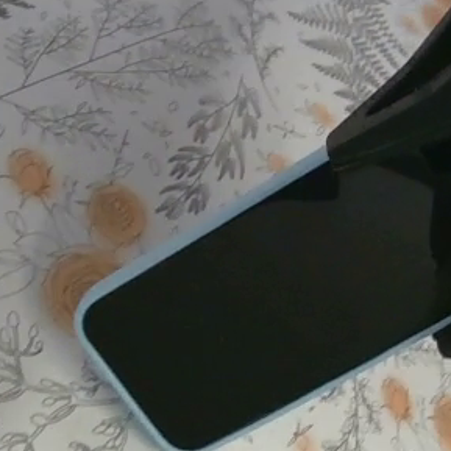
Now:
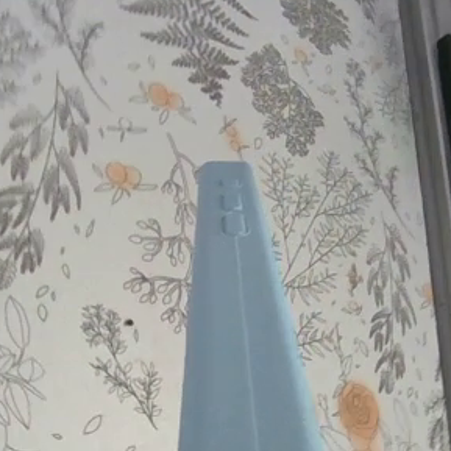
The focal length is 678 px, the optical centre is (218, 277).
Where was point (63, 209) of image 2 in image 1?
[228, 175]
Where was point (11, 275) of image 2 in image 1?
[180, 211]
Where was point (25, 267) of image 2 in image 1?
[191, 209]
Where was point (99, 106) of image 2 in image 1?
[269, 108]
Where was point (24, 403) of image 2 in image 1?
hidden
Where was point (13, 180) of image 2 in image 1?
[194, 142]
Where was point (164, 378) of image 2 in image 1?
hidden
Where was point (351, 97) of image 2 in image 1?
out of view
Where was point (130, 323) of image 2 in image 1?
hidden
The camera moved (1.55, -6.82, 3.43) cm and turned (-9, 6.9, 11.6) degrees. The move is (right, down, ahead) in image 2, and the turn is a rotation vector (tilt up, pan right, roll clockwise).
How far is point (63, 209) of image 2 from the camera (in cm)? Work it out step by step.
In image 1: (228, 175)
Lens distortion: small
Corrected for the turn = (228, 175) rotated by (9, -6.9, -11.6) degrees = (112, 70)
Parallax in y = 70 - 209 = -139 px
Pixels from centre = 70 - 277 = -207 px
Depth = (focal length × move down - pixels from centre × move ahead) / parallax = (678 × (-6.82) - (-207) × 3.43) / (-139) = (-4623.96 - (-710.01)) / (-139) = -3913.95 / (-139) = 28.2 cm
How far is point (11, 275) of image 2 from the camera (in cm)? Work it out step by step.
In image 1: (180, 211)
Lens distortion: small
Corrected for the turn = (180, 211) rotated by (9, -6.9, -11.6) degrees = (71, 118)
Parallax in y = 118 - 275 = -157 px
Pixels from centre = 118 - 277 = -159 px
Depth = (focal length × move down - pixels from centre × move ahead) / parallax = (678 × (-6.82) - (-159) × 3.43) / (-157) = (-4623.96 - (-545.37)) / (-157) = -4078.59 / (-157) = 26.0 cm
